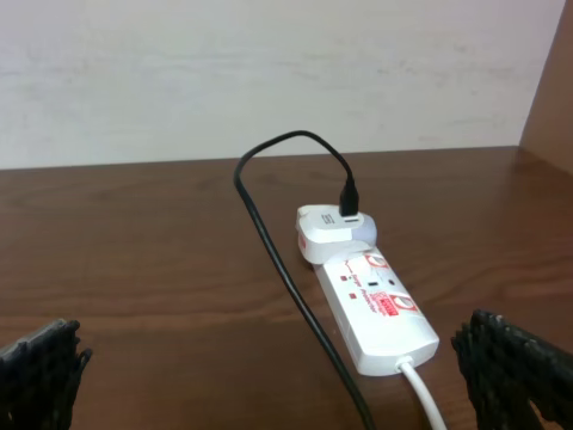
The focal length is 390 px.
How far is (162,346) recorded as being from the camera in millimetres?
292

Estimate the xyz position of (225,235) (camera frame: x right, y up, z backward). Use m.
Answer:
(-0.068, -0.023, -0.423)

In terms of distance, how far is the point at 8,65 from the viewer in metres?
0.482

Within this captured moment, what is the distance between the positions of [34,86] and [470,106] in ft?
2.186

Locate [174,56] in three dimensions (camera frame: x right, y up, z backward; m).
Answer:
(-0.155, 0.219, -0.523)

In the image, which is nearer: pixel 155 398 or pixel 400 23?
pixel 155 398

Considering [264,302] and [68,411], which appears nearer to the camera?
[68,411]

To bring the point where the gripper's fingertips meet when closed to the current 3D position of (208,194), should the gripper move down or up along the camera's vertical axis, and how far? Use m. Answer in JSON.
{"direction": "up", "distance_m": 0.062}

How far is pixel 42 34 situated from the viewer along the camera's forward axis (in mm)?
474

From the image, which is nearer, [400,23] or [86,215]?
[86,215]

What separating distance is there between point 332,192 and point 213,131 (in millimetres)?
212

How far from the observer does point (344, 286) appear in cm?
33.2

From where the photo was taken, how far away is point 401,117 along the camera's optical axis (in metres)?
0.643

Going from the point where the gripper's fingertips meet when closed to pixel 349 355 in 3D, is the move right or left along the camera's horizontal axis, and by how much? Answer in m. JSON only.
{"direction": "right", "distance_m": 0.054}

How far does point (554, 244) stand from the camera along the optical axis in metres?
0.438

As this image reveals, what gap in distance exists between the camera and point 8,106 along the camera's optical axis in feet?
1.662

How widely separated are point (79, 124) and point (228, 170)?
0.226 metres

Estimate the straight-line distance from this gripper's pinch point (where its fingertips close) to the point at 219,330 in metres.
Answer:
0.227

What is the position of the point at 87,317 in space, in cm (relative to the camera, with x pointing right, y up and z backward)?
(-16.7, -8.6, -31.3)

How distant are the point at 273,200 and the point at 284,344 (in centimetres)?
22.9

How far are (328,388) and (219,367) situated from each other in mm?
79

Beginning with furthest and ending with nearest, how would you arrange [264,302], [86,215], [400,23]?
[400,23]
[86,215]
[264,302]

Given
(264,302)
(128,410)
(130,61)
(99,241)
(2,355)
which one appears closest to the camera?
(2,355)

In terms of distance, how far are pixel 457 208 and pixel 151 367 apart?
0.401 m

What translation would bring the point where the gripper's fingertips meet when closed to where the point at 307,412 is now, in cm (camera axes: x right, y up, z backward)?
(2.0, -9.4, -15.9)

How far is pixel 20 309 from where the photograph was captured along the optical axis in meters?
0.316

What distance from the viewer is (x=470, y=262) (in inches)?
15.91
